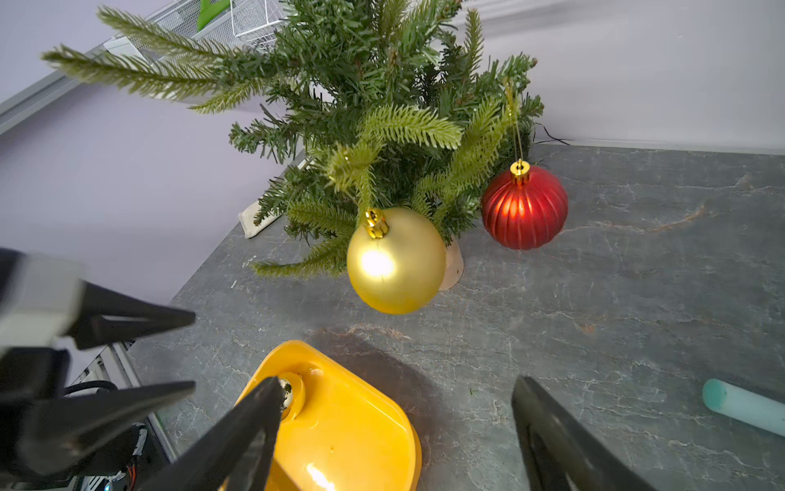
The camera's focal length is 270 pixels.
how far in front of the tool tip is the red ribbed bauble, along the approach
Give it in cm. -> 10.6cm.
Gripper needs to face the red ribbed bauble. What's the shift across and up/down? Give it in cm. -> Right 8.2cm; up 3.1cm.
